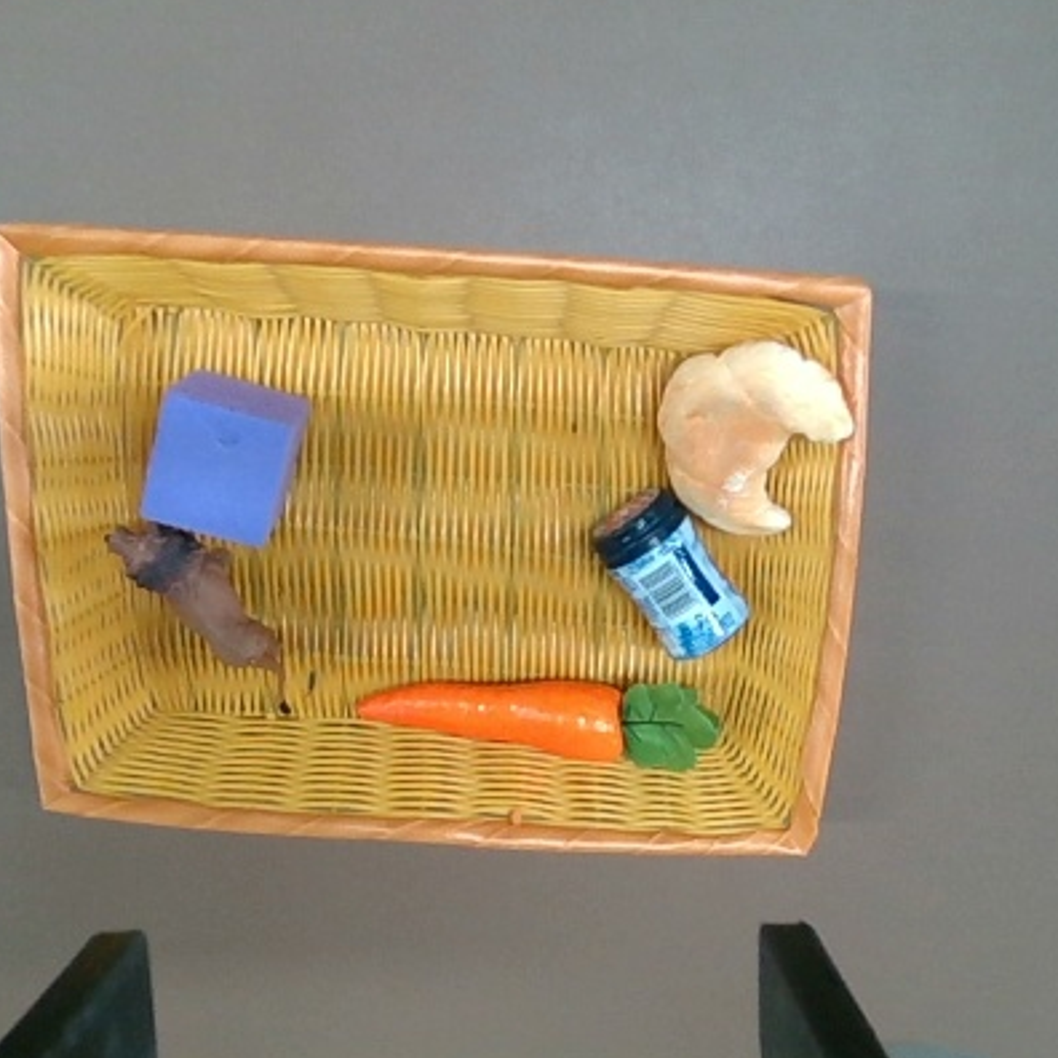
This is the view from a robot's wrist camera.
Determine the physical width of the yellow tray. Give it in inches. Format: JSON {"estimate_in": 15.6}
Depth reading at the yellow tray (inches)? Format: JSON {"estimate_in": 20.7}
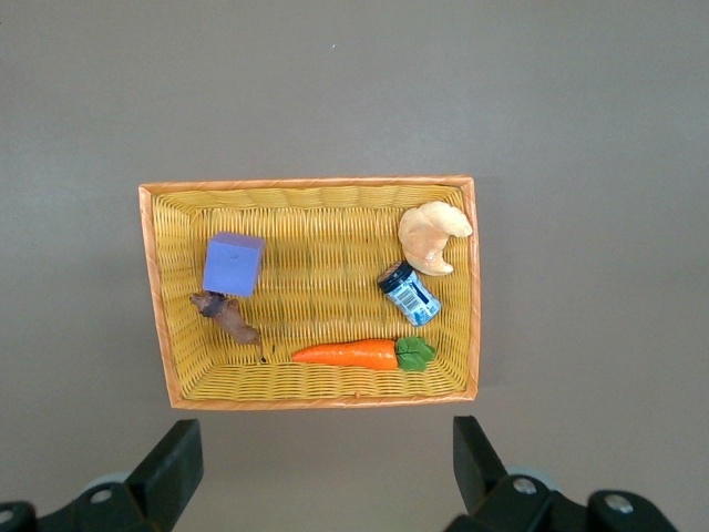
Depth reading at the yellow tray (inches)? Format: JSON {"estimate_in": 22.3}
